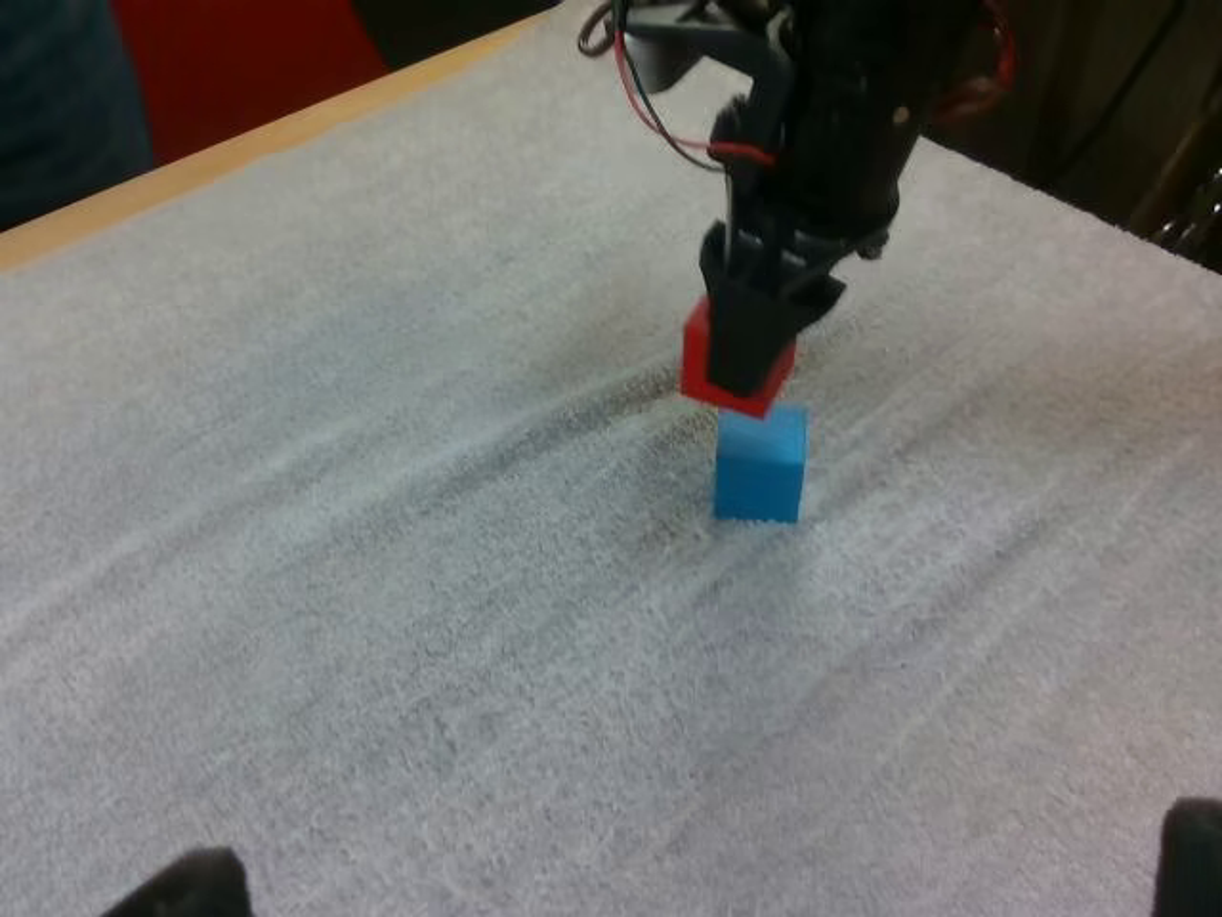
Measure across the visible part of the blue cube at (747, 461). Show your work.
Actual span ≈ 3.8 cm
Opposite edges: (716, 460), (803, 465)
Span in pixels = sqrt((803 - 716)^2 + (465 - 460)^2) = 87 px
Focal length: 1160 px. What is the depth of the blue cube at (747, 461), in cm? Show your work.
Distance = focal length * actual span / span in pixels = 1160 * 3.8 / 87 = 50.7 cm
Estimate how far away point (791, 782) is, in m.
0.42
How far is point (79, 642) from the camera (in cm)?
48.2
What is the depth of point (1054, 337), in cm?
60.7
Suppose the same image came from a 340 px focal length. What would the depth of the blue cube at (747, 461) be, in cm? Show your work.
Distance = focal length * actual span / span in pixels = 340 * 3.8 / 87 = 14.9 cm
